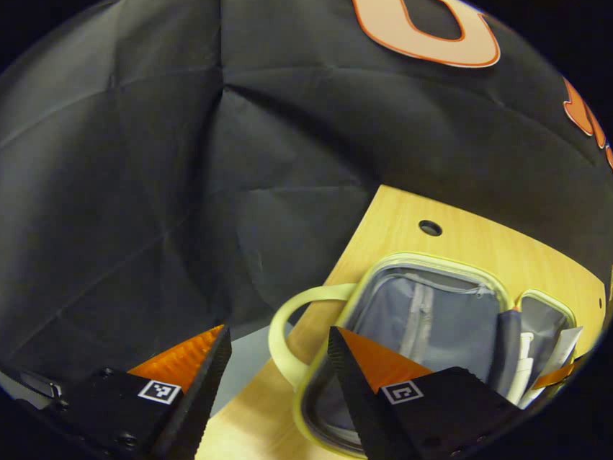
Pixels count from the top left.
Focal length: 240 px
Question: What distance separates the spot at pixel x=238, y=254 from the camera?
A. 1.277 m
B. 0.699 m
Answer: B.

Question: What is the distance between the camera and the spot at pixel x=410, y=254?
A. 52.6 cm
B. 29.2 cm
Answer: B.

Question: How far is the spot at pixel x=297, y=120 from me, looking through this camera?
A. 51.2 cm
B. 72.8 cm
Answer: A.

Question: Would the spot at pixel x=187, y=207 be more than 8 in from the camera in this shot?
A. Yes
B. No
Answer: A.

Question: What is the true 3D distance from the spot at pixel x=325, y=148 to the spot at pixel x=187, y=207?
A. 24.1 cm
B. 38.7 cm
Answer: B.

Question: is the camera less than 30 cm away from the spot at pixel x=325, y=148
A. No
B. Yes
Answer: A.

